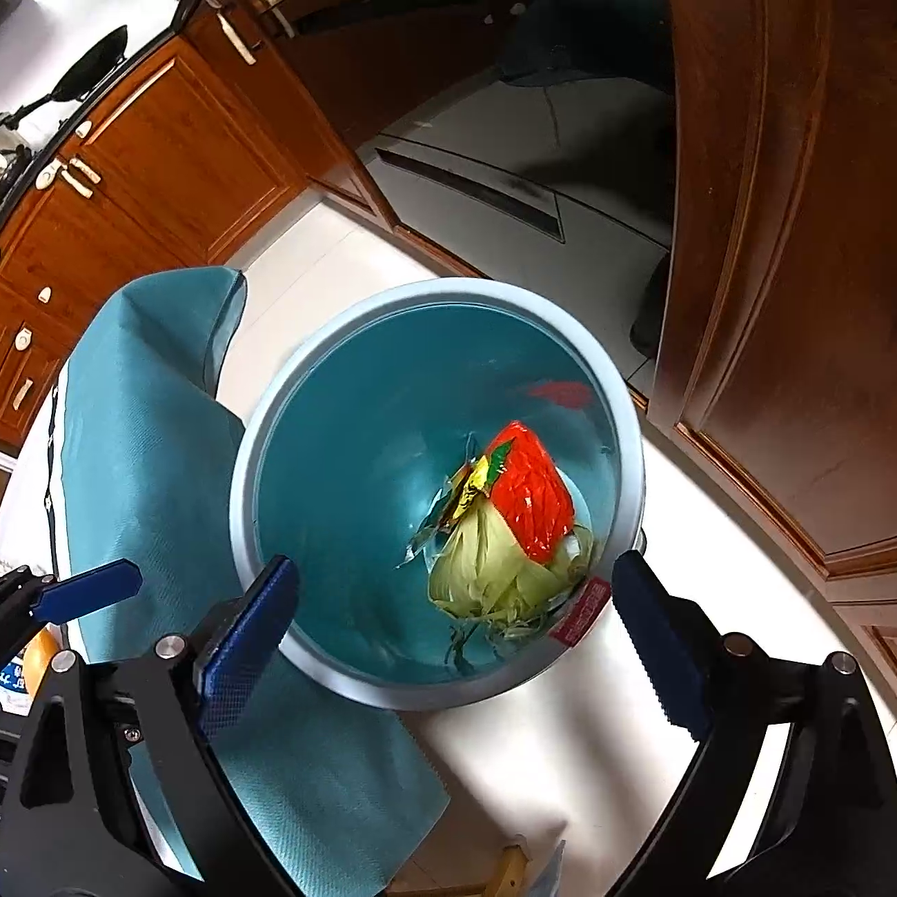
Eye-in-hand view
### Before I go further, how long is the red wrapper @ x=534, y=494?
3.7 inches

